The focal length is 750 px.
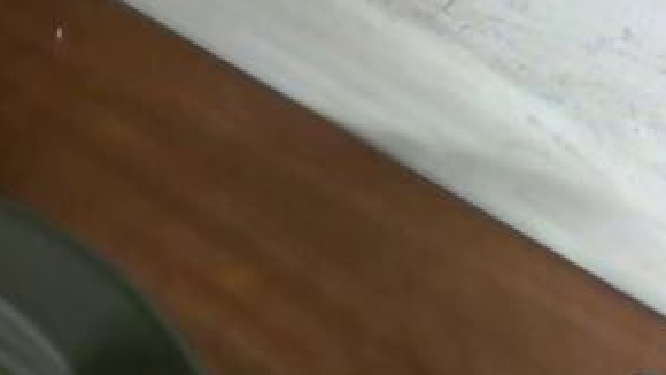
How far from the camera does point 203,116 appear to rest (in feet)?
1.509

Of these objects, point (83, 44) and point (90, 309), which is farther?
point (83, 44)

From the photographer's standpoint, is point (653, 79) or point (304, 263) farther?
point (304, 263)

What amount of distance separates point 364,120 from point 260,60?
0.244 feet

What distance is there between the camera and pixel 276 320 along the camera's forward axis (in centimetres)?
42.2

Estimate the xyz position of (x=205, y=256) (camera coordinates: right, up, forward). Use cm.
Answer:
(-7.4, -3.9, 42.7)

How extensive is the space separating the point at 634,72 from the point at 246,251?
223 millimetres

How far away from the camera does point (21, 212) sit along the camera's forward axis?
0.130 metres

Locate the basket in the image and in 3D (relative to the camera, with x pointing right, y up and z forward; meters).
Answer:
[1,307], at (-0.058, -0.021, 0.126)

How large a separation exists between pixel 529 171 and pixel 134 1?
0.879 feet

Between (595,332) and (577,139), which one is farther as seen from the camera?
(595,332)

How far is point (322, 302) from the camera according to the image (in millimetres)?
433

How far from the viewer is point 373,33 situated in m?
0.398

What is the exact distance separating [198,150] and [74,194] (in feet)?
0.257

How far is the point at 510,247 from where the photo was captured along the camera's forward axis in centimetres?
47.4

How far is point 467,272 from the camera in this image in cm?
46.0

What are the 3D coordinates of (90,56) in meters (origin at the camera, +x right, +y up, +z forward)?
(-0.154, 0.083, 0.458)

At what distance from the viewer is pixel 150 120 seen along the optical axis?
17.71 inches
